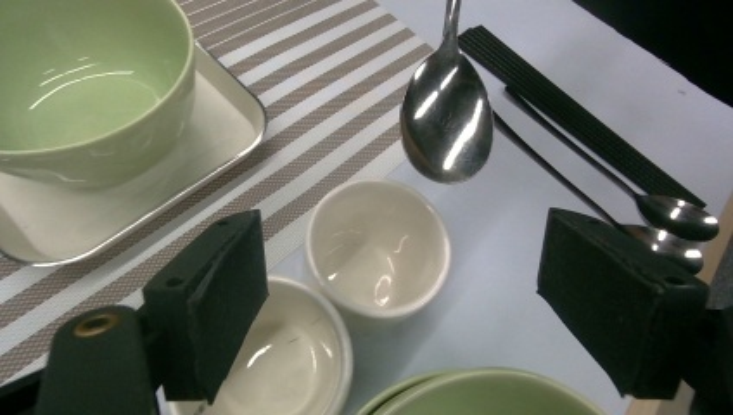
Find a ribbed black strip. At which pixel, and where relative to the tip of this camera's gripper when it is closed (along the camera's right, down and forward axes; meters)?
(571, 113), offset (0.163, -0.087, 0.201)

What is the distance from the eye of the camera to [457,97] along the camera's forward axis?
13.2 centimetres

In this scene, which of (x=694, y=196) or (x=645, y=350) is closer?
(x=645, y=350)

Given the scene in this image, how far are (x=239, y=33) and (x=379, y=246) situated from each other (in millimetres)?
202

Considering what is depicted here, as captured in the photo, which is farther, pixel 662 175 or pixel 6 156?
pixel 662 175

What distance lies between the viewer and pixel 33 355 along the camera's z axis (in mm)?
173

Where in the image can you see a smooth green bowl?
(484, 393)

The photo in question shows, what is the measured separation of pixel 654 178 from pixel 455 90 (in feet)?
0.851

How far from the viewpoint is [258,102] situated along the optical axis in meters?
0.237

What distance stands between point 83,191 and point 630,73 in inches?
18.08

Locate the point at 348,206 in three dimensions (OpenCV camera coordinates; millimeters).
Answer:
(-9, 0, 179)

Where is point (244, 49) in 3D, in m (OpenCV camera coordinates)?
(-0.093, -0.120, 0.283)

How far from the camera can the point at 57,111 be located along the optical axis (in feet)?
0.708

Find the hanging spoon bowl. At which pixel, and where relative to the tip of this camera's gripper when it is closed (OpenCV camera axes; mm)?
(448, 113), offset (19, -40, 18)

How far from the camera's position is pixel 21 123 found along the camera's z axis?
20.2cm

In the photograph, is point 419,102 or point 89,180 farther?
point 89,180

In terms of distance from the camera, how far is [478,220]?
0.830 ft

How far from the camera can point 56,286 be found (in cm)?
18.7

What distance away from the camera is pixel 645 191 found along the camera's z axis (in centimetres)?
29.4

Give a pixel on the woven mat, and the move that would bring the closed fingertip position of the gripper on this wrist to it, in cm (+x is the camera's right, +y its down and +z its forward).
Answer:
(318, 85), offset (-4.6, -9.8, 16.7)

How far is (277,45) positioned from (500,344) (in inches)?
10.38
